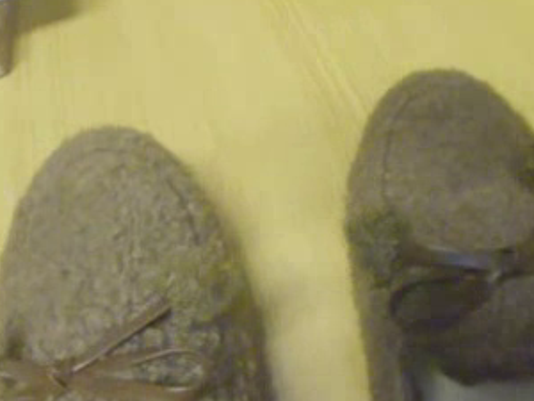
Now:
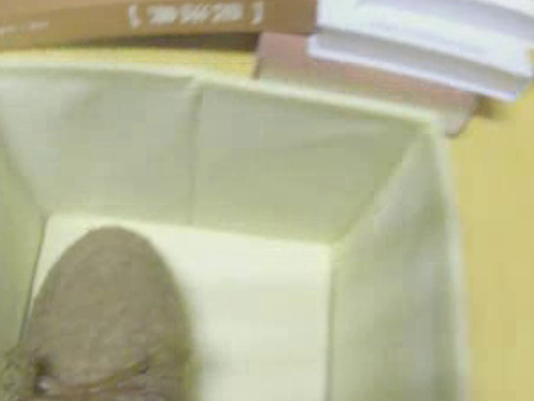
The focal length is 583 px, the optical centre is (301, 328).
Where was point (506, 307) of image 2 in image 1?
hidden
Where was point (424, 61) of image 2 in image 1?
out of view
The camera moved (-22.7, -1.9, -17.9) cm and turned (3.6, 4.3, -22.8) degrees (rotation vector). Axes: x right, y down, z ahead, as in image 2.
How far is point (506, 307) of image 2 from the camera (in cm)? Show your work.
Same point in image 1: hidden, so can't triangulate
Estimated depth ≈ 39.7 cm
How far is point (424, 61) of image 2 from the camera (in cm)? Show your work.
Same point in image 1: out of view, so can't triangulate
Estimated depth ≈ 37.6 cm
